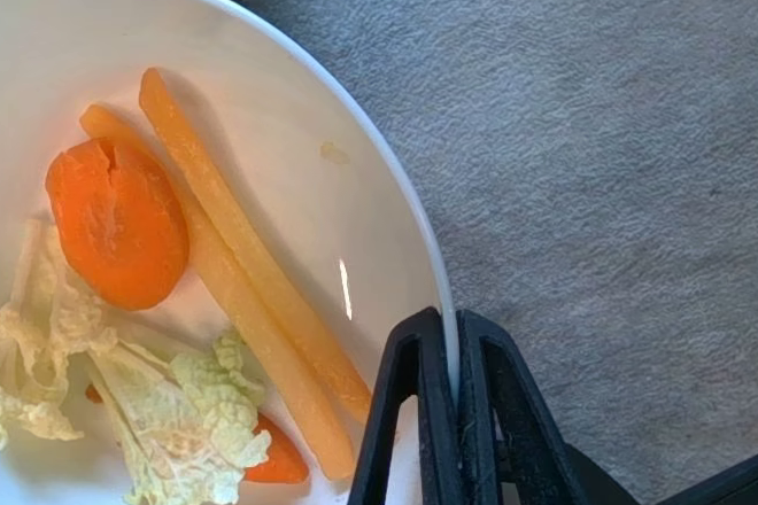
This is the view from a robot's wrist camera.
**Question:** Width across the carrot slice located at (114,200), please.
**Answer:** 2.7 centimeters

